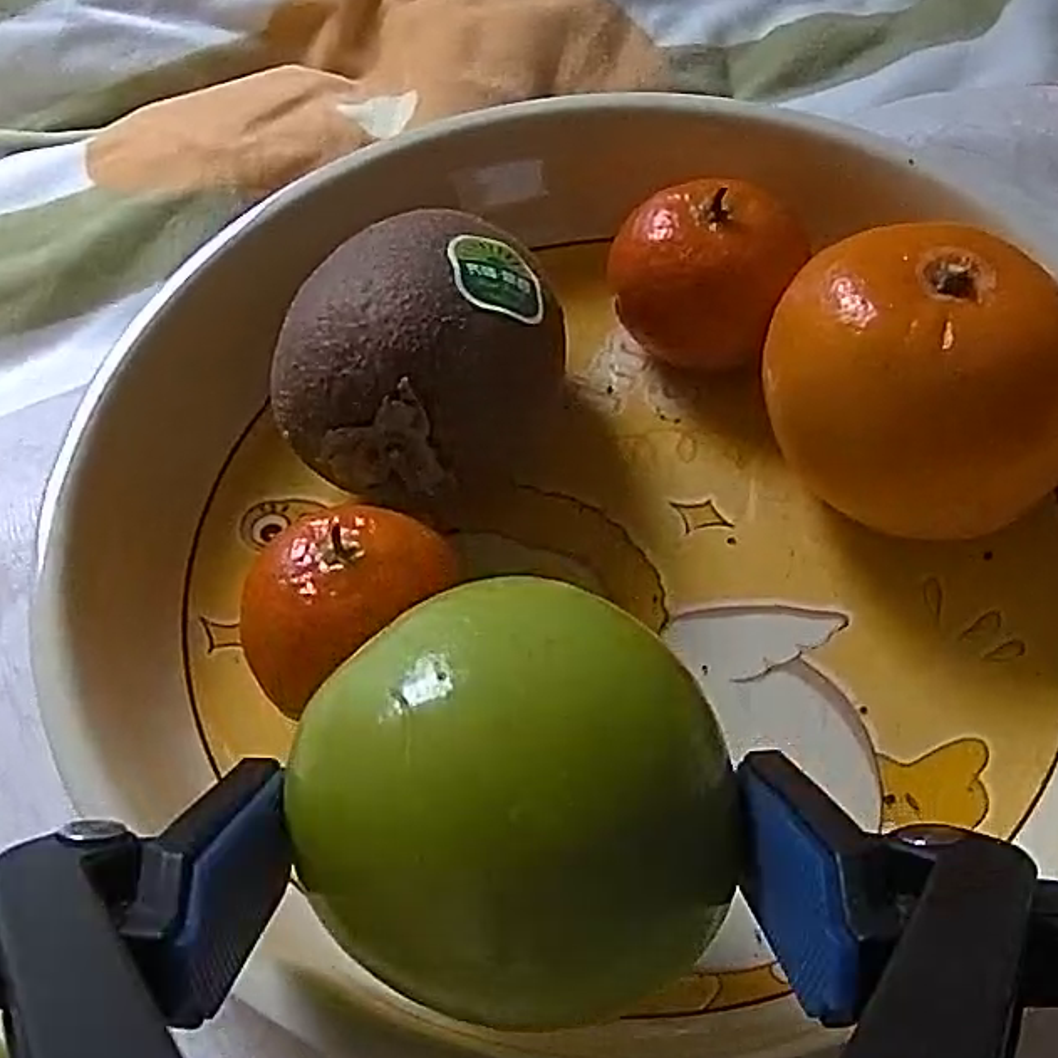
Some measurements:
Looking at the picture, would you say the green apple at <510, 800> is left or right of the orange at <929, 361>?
left
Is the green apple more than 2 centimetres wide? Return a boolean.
true
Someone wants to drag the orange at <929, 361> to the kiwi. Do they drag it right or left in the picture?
left
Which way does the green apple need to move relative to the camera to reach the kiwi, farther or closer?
farther
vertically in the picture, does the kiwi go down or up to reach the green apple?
down
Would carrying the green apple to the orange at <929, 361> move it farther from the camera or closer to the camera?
farther
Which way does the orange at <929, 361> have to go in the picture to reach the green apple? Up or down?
down
